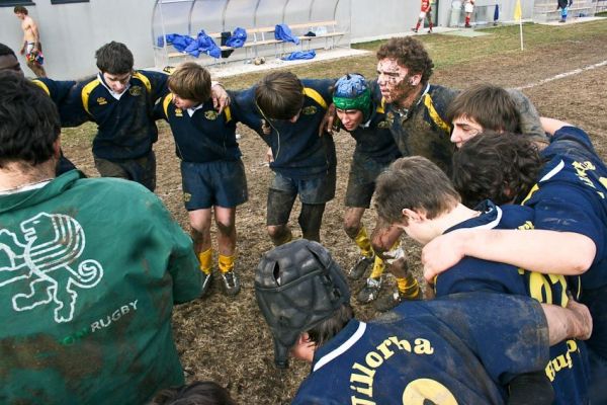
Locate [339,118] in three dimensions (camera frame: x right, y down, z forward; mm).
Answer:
(294, -684, 4078)

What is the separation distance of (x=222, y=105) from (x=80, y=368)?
2.70 meters

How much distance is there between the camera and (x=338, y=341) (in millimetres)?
1454

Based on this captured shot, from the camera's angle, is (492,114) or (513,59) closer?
(492,114)

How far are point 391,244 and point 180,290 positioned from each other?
228cm

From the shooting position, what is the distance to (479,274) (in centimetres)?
178

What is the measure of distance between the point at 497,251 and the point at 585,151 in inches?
47.2

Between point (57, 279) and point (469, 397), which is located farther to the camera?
point (57, 279)

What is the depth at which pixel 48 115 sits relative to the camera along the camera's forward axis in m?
1.84

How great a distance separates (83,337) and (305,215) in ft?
9.38

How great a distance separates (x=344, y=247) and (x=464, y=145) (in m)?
2.98

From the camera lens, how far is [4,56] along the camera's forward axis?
4258 mm

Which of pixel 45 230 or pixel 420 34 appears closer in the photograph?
pixel 45 230

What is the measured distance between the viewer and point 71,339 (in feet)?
5.69

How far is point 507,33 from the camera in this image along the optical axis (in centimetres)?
2184

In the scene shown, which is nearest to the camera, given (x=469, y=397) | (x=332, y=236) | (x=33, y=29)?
(x=469, y=397)

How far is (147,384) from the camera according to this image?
2.01 metres

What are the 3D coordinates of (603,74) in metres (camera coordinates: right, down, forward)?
(7.53, -3.21, 12.50)

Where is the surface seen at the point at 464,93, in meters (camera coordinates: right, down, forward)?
(1.00, -0.67, 3.07)

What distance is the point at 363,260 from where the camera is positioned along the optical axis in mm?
4820

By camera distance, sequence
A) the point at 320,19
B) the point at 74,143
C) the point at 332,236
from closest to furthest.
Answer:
the point at 332,236, the point at 74,143, the point at 320,19

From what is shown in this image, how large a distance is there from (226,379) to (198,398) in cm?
225

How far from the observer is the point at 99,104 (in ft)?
14.3
